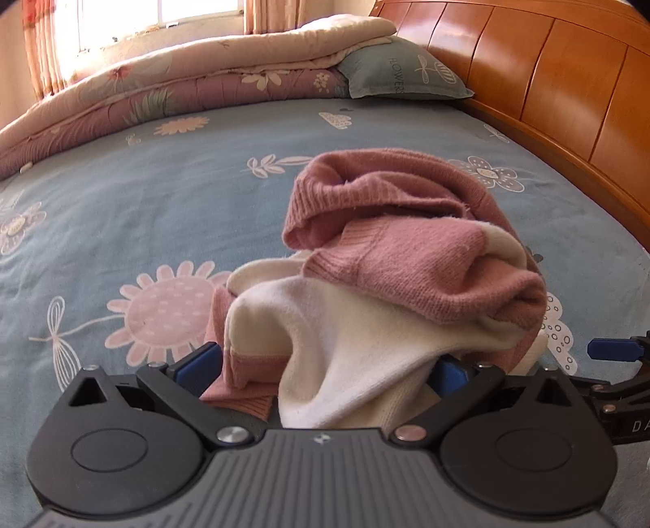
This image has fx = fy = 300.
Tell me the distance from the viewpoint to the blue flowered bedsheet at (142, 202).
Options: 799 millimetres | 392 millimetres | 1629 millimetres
392 millimetres

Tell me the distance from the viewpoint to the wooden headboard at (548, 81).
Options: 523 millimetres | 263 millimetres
523 millimetres

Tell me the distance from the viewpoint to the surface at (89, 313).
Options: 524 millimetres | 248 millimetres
248 millimetres

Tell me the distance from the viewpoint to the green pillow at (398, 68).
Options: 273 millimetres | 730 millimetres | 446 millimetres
730 millimetres

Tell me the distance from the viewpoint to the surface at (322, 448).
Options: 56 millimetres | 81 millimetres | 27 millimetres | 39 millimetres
56 millimetres

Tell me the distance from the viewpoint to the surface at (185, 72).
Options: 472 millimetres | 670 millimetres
670 millimetres

